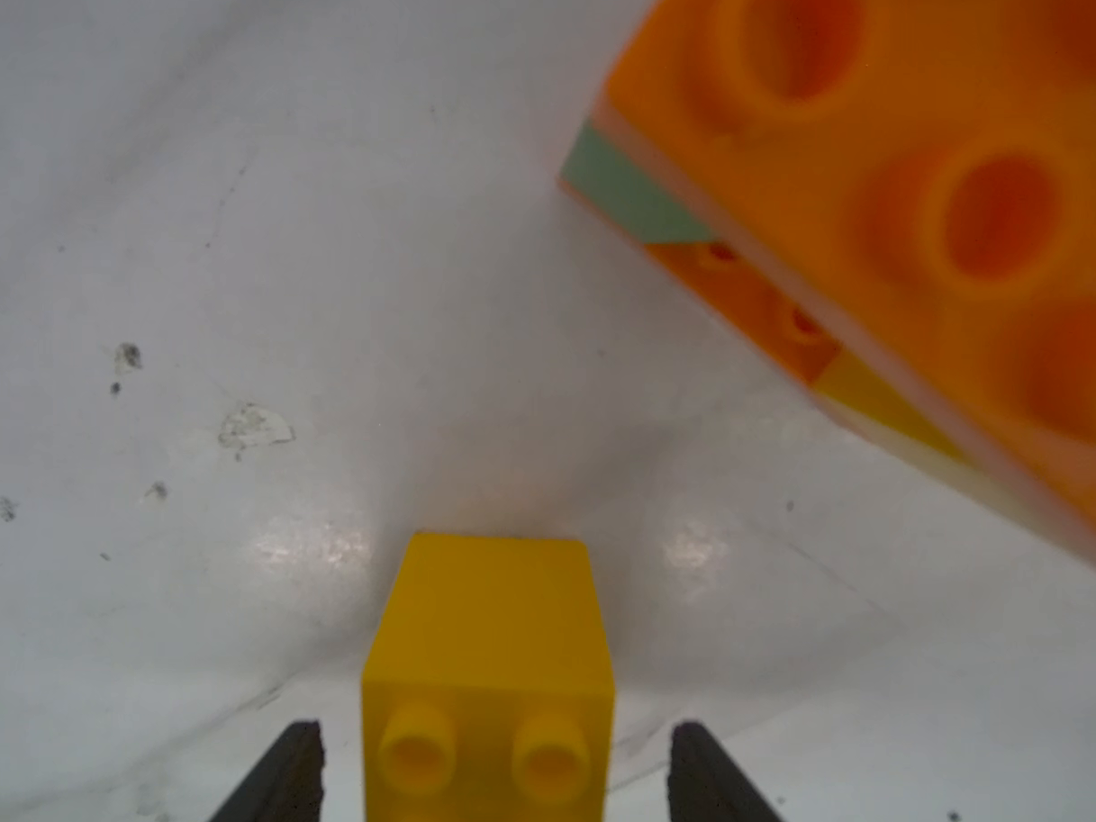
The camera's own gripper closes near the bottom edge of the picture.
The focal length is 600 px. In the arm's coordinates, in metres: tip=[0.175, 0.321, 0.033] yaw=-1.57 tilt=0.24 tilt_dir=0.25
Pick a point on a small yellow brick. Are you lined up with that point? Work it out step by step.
Small yellow brick: at (487, 722)
Going straight down, the gripper lands at: (498, 770)
Offset right in the image ~ 0.000 m
Offset up in the image ~ 0.022 m
Image right, in the arm's axes = (cos(yaw), sin(yaw)) = (cos(-1.57), sin(-1.57)) = (0.001, -1.000)
Image up, in the arm's axes = (-sin(yaw), cos(yaw)) = (1.000, 0.001)
Move = offset right * image right + offset up * image up = 0.000 * (0.001, -1.000) + 0.022 * (1.000, 0.001) = (0.022, 0.000) m
Target = tip + move = (0.175, 0.321) + (0.022, 0.000) = (0.197, 0.321) m
Length of the move = sqrt(0.022**2 + 0.000**2) = 0.022 m
Lined up (within 0.02 m)? 0.022 >= 0.02, so no
